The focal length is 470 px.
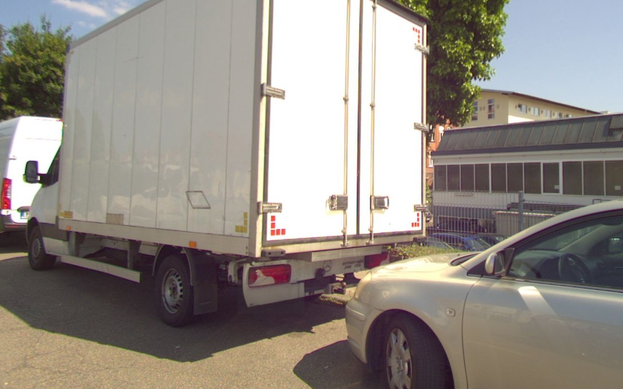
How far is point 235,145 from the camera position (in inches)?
153

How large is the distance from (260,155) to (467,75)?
15.6 ft

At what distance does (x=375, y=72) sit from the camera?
179 inches

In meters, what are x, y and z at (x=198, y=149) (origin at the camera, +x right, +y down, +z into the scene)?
(-0.98, -0.39, 4.26)

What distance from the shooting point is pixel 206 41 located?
4206 mm

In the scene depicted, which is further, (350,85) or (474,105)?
(474,105)

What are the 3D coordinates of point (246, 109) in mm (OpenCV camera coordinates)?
(-520, -664, 3806)

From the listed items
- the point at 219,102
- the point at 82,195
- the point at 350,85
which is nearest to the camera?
the point at 219,102

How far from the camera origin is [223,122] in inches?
158

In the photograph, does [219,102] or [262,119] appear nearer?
[262,119]

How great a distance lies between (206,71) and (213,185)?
977mm

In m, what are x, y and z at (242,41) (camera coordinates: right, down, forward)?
(-0.56, -1.20, 3.82)

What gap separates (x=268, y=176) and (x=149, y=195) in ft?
5.59

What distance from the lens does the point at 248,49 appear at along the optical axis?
12.3 feet

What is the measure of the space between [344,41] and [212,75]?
3.99ft

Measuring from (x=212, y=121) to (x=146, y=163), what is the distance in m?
1.17

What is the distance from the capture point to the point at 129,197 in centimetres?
517

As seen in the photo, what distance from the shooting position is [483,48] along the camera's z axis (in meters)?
7.24

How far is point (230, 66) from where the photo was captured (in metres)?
3.91

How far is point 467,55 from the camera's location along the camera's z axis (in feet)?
23.2

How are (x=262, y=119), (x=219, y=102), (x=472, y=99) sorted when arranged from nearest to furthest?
(x=262, y=119), (x=219, y=102), (x=472, y=99)

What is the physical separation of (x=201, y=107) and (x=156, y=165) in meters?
0.88

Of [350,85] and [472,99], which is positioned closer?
[350,85]
